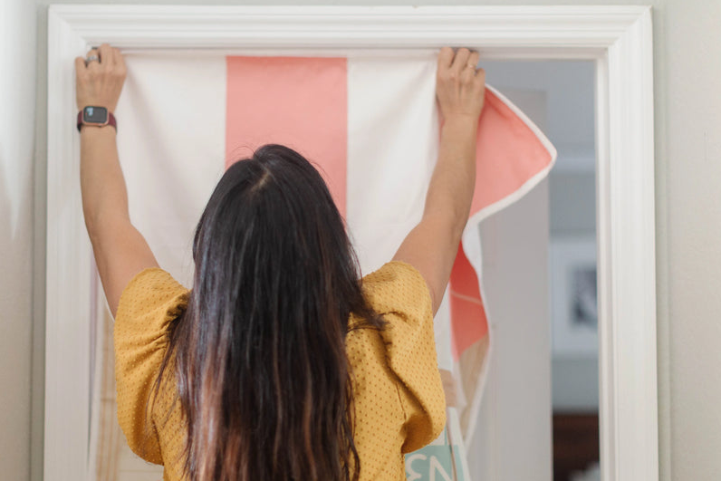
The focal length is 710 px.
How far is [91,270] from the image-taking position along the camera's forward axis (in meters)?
1.30

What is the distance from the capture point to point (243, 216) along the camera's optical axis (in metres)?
0.86

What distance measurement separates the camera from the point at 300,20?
1306 mm

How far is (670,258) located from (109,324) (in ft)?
3.45

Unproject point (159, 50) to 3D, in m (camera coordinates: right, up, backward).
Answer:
(-0.38, 0.36, -1.32)

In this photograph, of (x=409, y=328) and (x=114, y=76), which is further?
(x=114, y=76)

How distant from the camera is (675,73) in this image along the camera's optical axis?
1326mm

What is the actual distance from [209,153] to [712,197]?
0.87m

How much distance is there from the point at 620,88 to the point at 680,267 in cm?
35

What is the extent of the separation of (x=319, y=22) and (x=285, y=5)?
2.8 inches

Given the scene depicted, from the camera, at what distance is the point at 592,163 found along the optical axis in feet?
10.7

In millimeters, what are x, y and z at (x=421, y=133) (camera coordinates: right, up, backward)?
(116, 205, -1375)

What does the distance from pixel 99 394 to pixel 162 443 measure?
42cm

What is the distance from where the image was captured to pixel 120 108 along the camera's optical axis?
1.33m

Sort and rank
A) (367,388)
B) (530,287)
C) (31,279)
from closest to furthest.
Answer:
(367,388)
(31,279)
(530,287)

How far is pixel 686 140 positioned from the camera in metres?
1.29

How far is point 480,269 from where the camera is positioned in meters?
1.41

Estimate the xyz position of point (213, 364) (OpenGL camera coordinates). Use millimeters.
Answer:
(-175, -147, -839)

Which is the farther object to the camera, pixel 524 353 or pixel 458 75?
pixel 524 353

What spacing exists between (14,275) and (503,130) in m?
0.93

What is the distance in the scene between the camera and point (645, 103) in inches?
53.2

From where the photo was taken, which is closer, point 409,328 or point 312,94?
point 409,328

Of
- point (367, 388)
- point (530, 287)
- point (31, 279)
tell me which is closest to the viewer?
point (367, 388)
